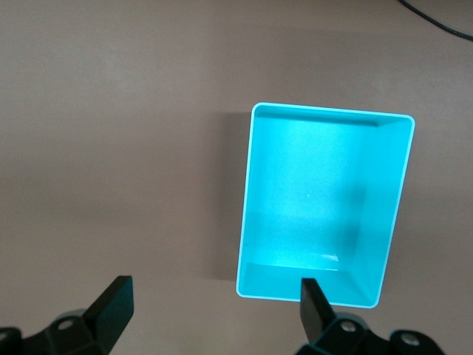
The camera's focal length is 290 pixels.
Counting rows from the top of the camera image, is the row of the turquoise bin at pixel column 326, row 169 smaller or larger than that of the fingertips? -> smaller
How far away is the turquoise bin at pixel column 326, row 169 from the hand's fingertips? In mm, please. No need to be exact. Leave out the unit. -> 415
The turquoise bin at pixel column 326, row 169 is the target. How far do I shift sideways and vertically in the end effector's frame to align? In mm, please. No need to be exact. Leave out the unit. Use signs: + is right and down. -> [178, -33]
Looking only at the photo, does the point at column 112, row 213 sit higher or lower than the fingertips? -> higher
